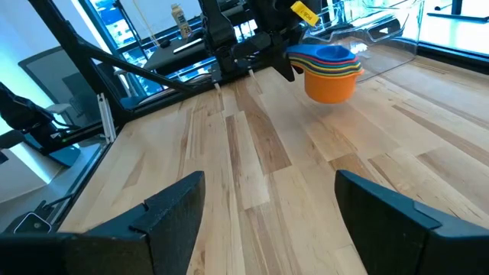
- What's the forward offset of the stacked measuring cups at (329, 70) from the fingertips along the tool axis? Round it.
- 28 cm
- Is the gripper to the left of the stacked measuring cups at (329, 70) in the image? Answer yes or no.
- yes
